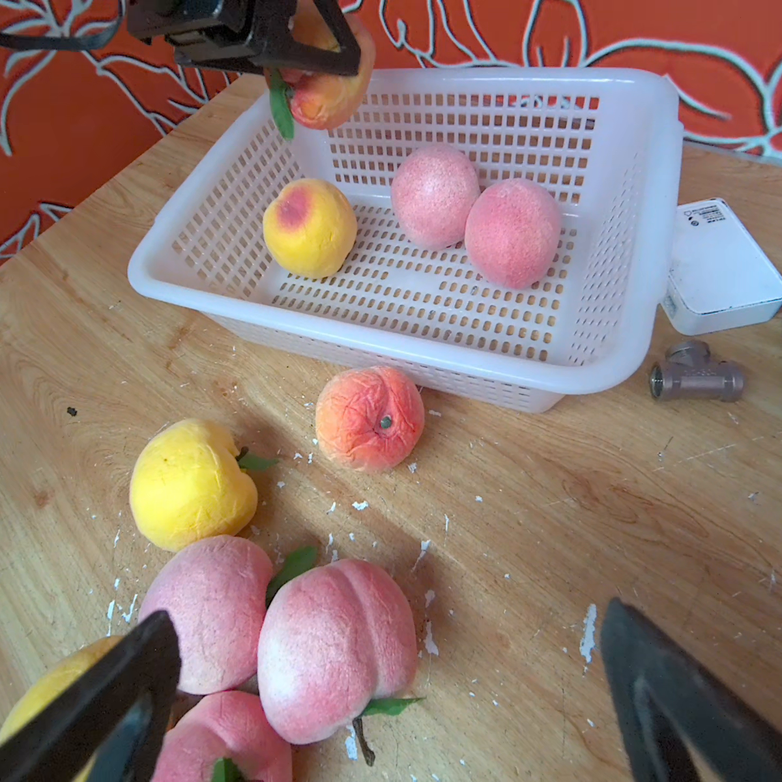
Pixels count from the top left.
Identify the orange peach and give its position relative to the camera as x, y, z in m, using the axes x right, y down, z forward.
(-0.042, -0.178, 0.298)
